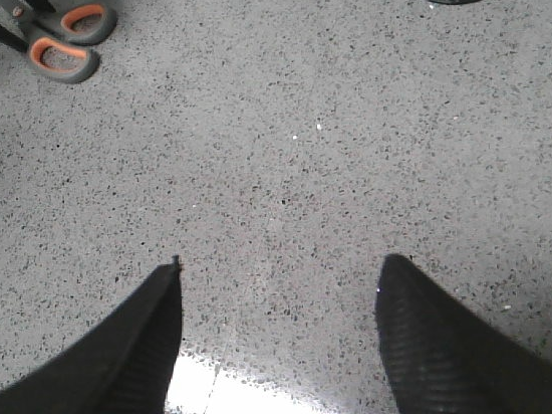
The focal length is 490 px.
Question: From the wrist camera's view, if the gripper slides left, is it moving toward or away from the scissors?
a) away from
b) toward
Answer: b) toward

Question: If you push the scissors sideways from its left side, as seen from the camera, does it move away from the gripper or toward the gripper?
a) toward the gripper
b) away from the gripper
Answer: a) toward the gripper

